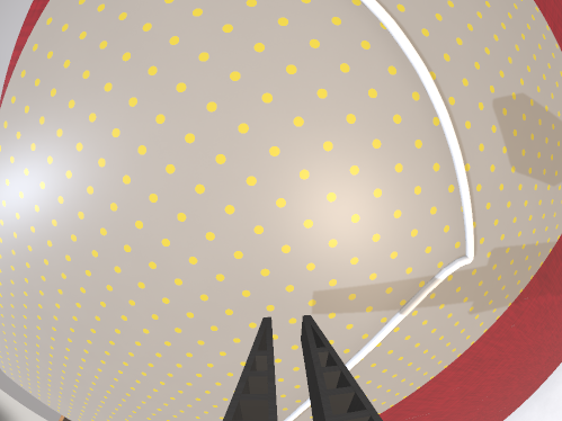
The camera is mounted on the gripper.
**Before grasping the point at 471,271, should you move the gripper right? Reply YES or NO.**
YES

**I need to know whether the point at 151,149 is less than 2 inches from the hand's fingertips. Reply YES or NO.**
NO

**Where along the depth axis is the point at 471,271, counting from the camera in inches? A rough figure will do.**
5 inches

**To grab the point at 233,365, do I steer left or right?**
left

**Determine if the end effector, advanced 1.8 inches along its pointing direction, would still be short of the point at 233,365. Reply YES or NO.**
NO

